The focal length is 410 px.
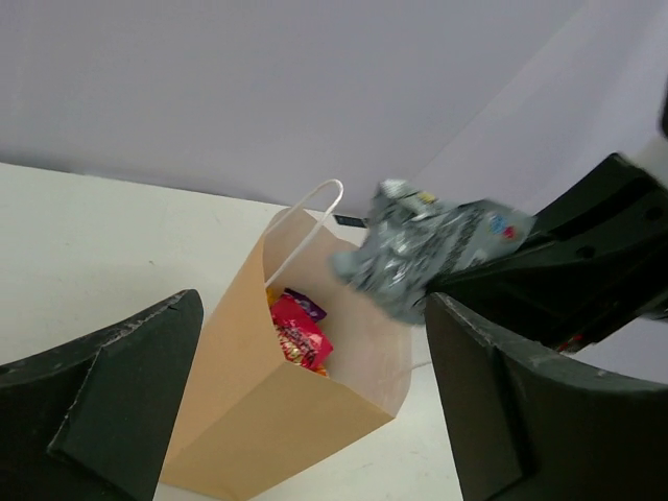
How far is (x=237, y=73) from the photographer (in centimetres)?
62.6

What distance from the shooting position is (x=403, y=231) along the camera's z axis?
206 mm

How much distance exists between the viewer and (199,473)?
0.424 meters

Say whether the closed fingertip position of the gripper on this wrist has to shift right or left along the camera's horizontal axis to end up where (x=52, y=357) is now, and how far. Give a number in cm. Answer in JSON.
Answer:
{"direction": "left", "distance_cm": 5.2}

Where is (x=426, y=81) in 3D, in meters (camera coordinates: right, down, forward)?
(0.196, -0.337, 0.797)

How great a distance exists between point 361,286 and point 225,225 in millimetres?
594

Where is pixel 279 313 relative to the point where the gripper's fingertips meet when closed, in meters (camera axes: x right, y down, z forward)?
(-0.046, 0.048, 0.301)

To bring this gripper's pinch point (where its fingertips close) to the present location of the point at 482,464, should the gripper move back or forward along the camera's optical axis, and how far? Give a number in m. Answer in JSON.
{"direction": "back", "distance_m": 0.055}

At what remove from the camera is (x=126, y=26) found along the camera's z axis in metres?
0.513

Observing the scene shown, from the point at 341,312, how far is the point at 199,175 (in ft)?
1.394

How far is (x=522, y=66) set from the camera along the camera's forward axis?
869mm

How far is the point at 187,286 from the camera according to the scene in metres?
0.630

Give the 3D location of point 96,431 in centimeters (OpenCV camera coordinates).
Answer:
(-4.8, 3.7, 8.4)

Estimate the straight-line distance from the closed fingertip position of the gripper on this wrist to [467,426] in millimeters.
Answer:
67

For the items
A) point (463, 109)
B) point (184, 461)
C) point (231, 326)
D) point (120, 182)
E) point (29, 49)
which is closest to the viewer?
point (231, 326)

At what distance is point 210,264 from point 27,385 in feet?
2.084

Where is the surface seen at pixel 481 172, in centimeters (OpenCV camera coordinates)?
(35.4, -18.6, 92.8)

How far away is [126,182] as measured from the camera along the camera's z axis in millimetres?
698

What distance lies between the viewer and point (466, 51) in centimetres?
77.5

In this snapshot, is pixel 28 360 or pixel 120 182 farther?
pixel 120 182

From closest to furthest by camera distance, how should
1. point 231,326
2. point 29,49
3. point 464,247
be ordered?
point 464,247, point 231,326, point 29,49

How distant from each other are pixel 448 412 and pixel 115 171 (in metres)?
0.708

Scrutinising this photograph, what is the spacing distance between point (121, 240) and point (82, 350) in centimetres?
58.3

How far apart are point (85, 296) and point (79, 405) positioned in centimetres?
51.9

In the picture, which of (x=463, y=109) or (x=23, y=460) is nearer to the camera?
(x=23, y=460)

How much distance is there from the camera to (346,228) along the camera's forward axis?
1.017 meters

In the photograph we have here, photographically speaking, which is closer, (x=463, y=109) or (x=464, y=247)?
(x=464, y=247)
